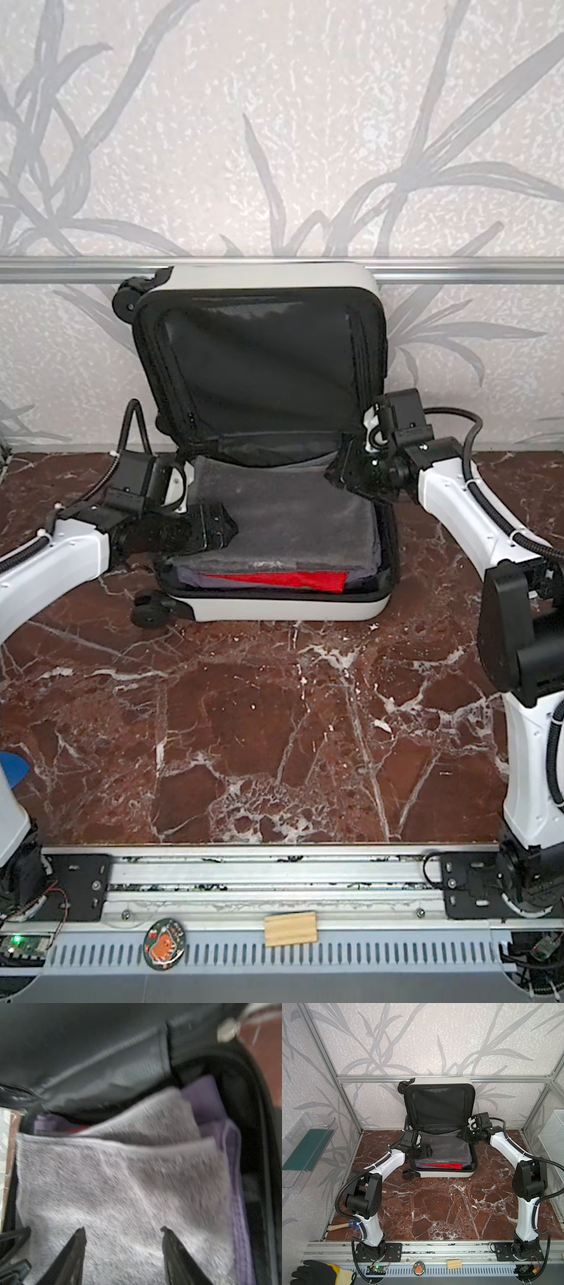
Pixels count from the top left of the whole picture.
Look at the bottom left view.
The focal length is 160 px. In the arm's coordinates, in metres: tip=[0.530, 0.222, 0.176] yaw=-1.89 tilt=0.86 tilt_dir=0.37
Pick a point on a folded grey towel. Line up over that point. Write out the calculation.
Folded grey towel: pixel (121, 1186)
Spot straight below the gripper: (155, 1216)
Offset right in the image ≈ -0.034 m
Offset up in the image ≈ 0.023 m
Image right, in the arm's axes = (cos(yaw), sin(yaw)) = (cos(-1.89), sin(-1.89)) = (-0.314, -0.949)
Image up, in the arm's axes = (-sin(yaw), cos(yaw)) = (0.949, -0.314)
Move = offset right × image right + offset up × image up = -0.034 × (-0.314, -0.949) + 0.023 × (0.949, -0.314) = (0.033, 0.025) m
Target = tip + move = (0.530, 0.222) + (0.033, 0.025) = (0.563, 0.247) m
Distance to move = √(0.033² + 0.025²) = 0.041 m
Lined up already (within 0.02 m)? 0.041 ≥ 0.02, so no
